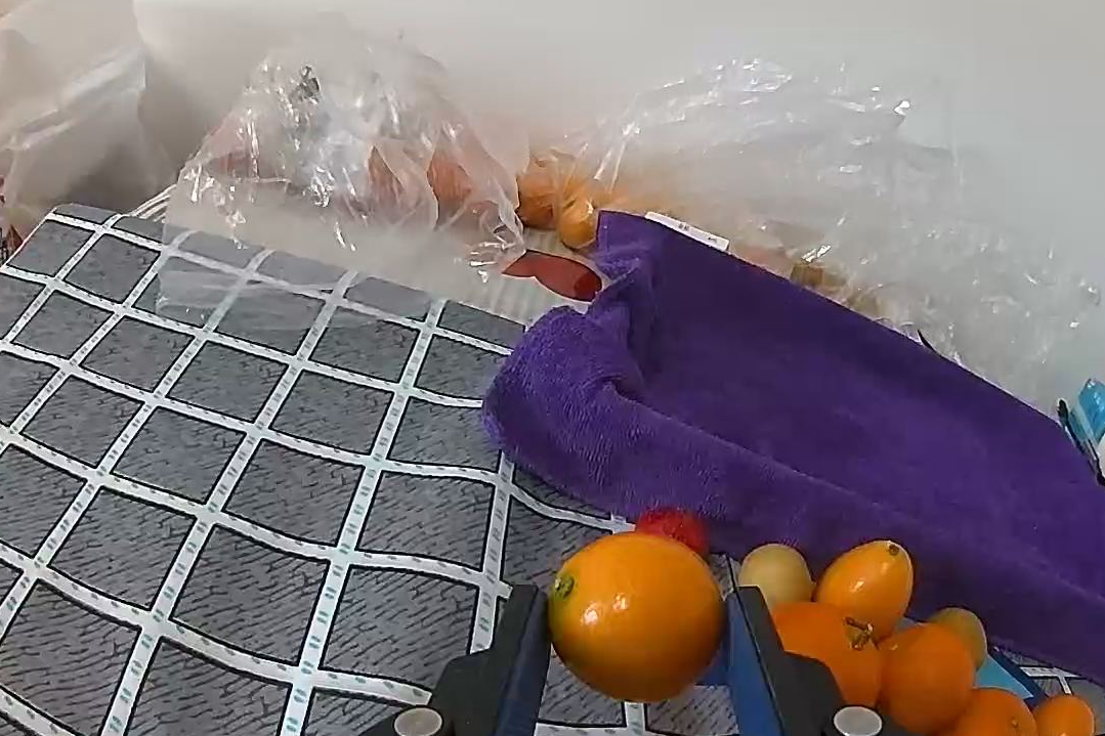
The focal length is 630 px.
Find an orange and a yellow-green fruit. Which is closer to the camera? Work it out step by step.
Orange: at (636, 612), depth ≈ 10.6 cm
Yellow-green fruit: at (778, 571), depth ≈ 19.3 cm
Comparison: 10.6 < 19.3
Closer: orange
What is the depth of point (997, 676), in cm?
21.5
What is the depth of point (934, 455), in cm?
33.7
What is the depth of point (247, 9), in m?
0.34
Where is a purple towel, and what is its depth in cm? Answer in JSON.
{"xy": [710, 386], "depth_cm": 29.6}
